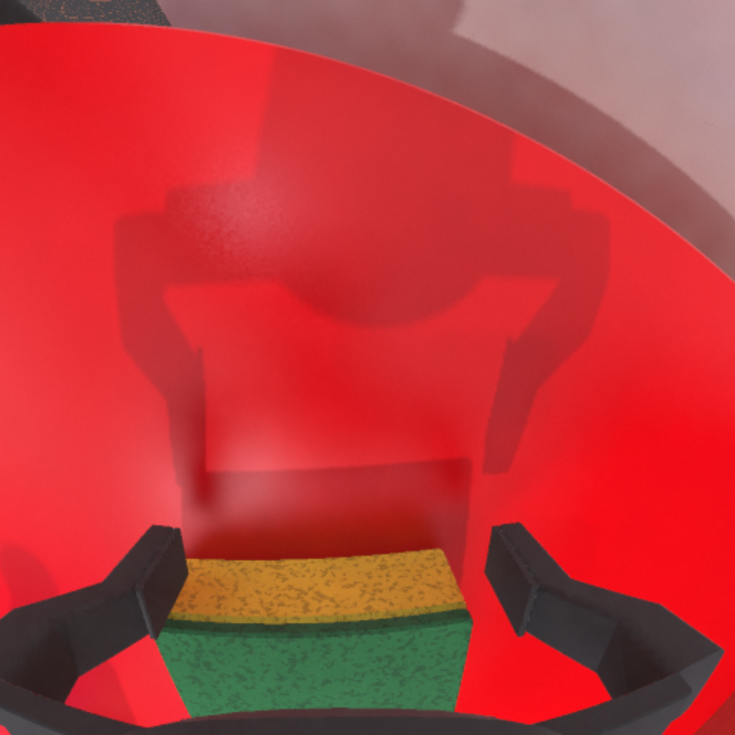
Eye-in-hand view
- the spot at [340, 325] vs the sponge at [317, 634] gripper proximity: the sponge at [317, 634]
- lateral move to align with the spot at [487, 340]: right 46mm
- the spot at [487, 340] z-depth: 124mm
